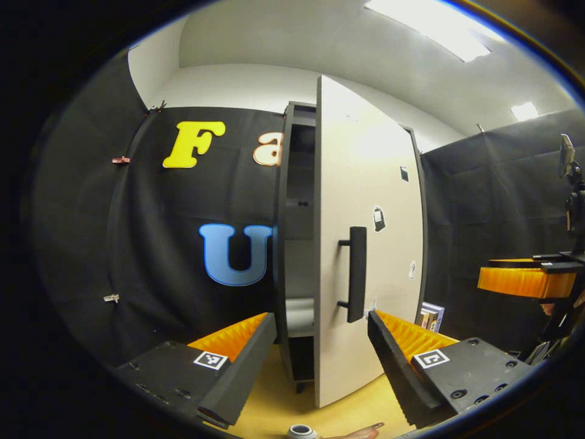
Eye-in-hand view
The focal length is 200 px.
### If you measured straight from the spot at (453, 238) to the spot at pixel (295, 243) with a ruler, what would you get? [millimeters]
Approx. 1148 mm

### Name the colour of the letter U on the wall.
Blue

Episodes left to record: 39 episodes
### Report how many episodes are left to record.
There are 39 episodes left to record.

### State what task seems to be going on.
Opening or closing a cabinet door

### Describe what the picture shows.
A wide-angle view past a gripper with orange fingertips shows a partly open, pale cabinet door with a handle, in front of black curtains decorated with colourful letters.

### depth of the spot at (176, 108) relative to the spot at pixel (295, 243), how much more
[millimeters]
Approx. 161 mm

